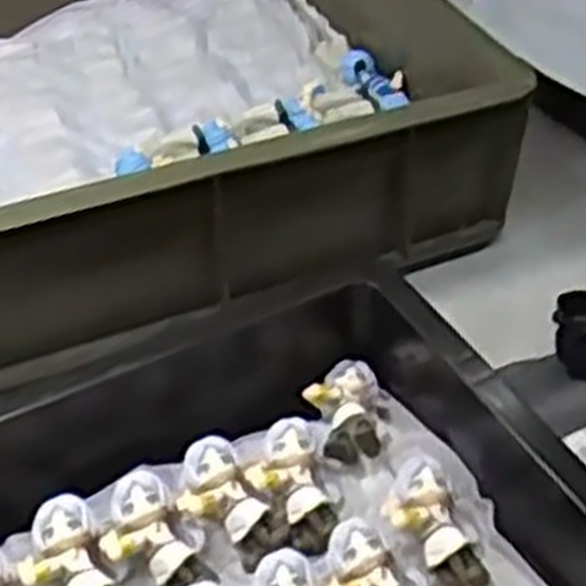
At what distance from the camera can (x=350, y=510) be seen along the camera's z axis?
50.8cm

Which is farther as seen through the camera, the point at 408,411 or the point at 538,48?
the point at 538,48

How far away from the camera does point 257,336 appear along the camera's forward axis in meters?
0.57

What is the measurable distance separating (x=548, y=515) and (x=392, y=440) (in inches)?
3.52

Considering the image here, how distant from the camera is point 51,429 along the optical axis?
1.750 ft

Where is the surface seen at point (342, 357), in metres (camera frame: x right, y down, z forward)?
(0.026, 0.033, 0.557)

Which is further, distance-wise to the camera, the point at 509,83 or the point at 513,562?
the point at 509,83

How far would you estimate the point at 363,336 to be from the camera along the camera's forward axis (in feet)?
1.81

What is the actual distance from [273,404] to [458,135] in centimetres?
19.4

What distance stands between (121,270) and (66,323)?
44 mm

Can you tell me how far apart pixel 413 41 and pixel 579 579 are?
392 millimetres

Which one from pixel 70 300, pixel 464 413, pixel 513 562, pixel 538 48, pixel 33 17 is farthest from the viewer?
pixel 33 17

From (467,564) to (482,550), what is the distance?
0.064ft

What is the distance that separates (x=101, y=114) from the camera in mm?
750

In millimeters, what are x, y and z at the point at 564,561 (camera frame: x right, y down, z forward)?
(118, 116, 471)

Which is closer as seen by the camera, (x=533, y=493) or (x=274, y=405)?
(x=533, y=493)

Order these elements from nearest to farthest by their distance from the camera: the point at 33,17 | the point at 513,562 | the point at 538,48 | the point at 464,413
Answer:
the point at 513,562, the point at 464,413, the point at 538,48, the point at 33,17

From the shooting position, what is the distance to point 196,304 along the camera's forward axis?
620 millimetres

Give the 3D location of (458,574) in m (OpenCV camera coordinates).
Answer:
(0.072, 0.120, 0.472)

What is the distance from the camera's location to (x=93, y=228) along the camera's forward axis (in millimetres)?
578

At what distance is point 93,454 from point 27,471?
0.03 metres

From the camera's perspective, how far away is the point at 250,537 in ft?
1.61

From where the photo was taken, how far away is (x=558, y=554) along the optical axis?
0.47m
